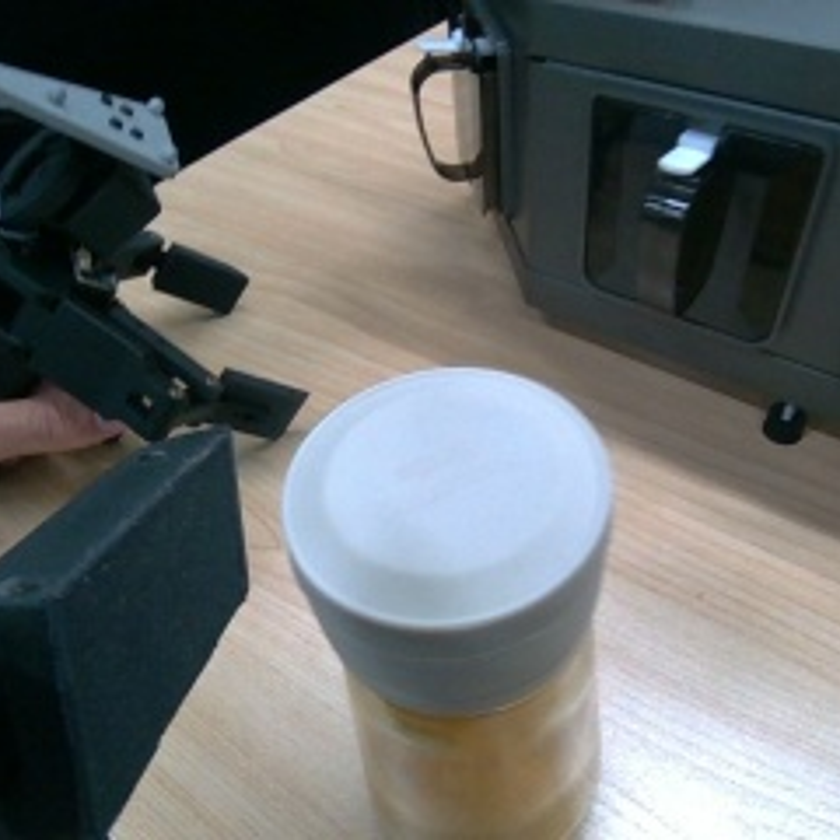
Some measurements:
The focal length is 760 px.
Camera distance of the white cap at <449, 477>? Approximately 12.5 centimetres.
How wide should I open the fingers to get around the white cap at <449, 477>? Approximately 4.9 centimetres.
